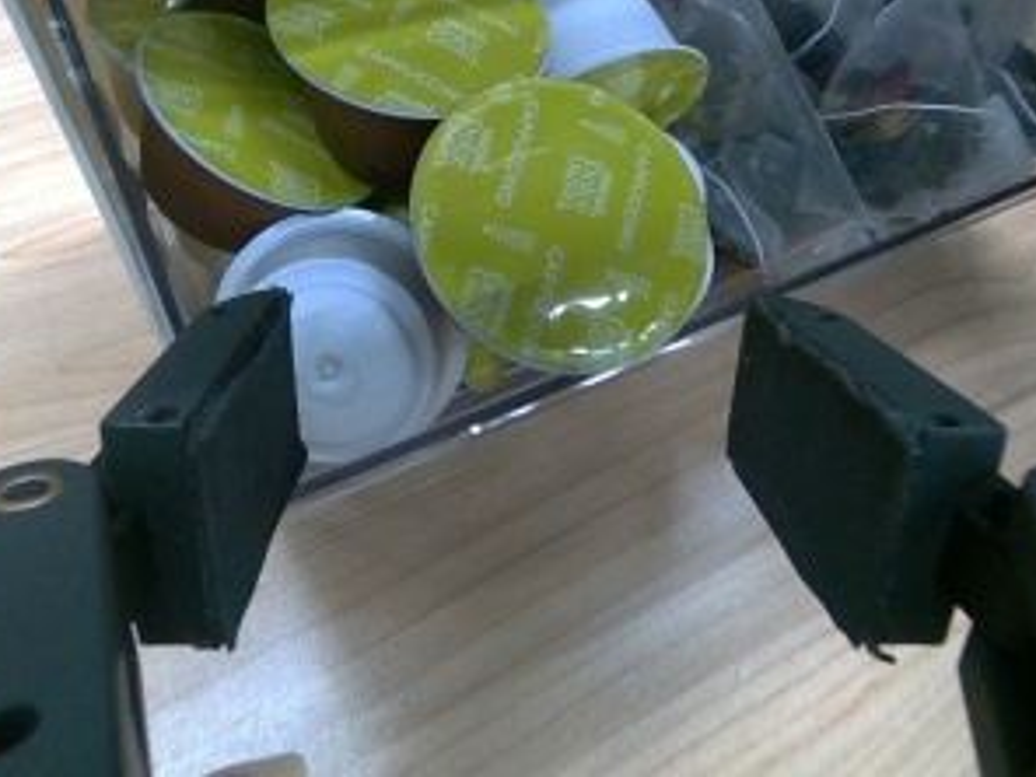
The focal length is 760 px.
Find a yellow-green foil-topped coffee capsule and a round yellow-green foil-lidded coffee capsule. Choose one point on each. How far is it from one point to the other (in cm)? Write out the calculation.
Yellow-green foil-topped coffee capsule: at (558, 211), depth: about 12.7 cm
Round yellow-green foil-lidded coffee capsule: at (404, 19), depth: about 13.8 cm
Offset in the image plane: about 4.6 cm
Depth offset = 13.8 - 12.7 = 1.1 cm
Total distance = sqrt(offset in the image plane^2 + depth offset^2) = sqrt(4.6^2 + 1.1^2) = 4.7 cm
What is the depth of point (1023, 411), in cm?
21.9
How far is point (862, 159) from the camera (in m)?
0.176
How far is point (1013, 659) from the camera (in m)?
0.066
